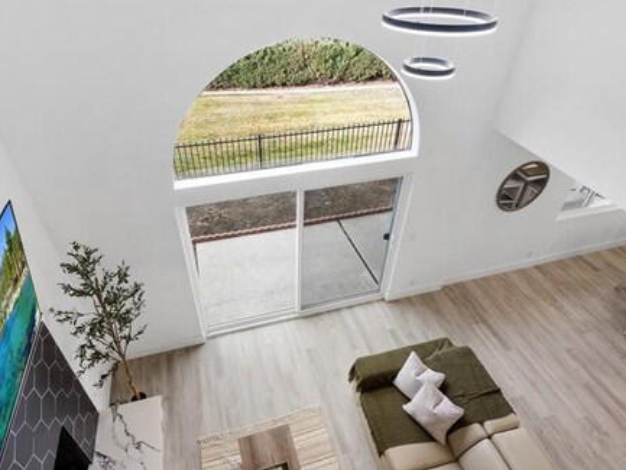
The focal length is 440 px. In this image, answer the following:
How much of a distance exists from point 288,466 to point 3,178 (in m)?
3.11

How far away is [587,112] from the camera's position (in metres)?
3.67

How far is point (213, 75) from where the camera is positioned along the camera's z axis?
135 inches

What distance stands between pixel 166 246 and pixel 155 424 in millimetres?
1679

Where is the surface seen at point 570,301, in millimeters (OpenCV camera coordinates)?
(3449, 886, 5911)

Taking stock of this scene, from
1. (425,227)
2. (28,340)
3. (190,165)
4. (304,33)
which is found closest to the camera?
(28,340)

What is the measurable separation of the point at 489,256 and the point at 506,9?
3302 mm

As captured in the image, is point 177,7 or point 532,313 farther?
point 532,313

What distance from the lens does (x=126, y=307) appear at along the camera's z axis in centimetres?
460

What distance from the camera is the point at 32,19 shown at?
9.36 feet

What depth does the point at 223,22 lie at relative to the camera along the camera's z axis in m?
3.22

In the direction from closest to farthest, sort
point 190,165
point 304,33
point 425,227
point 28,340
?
point 28,340 < point 304,33 < point 190,165 < point 425,227

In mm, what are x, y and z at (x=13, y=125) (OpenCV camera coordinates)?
(-2239, -824, 3228)

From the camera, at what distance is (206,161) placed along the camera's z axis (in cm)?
413

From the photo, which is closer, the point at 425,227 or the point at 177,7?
the point at 177,7

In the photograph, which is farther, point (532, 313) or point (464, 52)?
point (532, 313)

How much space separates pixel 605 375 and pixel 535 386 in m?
0.86

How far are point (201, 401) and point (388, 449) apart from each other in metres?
2.02

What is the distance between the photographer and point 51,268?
3.72 meters

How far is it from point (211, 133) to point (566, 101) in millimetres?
3188

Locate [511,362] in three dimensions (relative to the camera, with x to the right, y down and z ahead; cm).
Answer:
(229, 147, 512)

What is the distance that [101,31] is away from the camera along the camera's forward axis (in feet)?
9.92

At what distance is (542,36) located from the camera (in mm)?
3882
